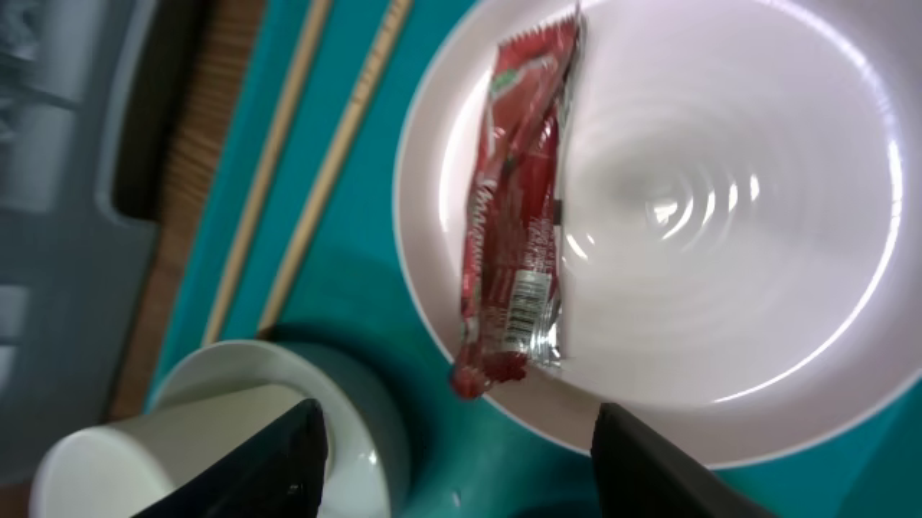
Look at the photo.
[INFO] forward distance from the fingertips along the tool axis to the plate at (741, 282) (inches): 3
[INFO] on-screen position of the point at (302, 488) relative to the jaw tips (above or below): below
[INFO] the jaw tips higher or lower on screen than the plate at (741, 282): lower
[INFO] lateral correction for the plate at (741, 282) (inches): right 4
